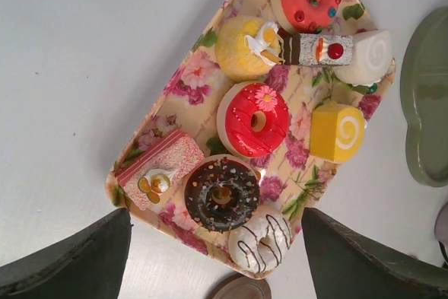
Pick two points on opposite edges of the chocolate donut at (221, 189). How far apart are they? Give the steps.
Real size ≈ 6.5 cm
Opposite edges: (198, 223), (245, 164)
Size in the image = √((245 − 198)² + (223 − 164)²) = 75 px
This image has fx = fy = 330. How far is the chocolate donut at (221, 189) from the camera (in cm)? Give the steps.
Distance from the camera = focal length × real size / size in the image = 330 × 6.5 / 75 = 28.6 cm
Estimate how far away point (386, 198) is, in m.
0.454
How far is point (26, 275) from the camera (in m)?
0.075
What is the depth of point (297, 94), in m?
0.332
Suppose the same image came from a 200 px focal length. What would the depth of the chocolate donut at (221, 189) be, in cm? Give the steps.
Distance from the camera = focal length × real size / size in the image = 200 × 6.5 / 75 = 17.3 cm
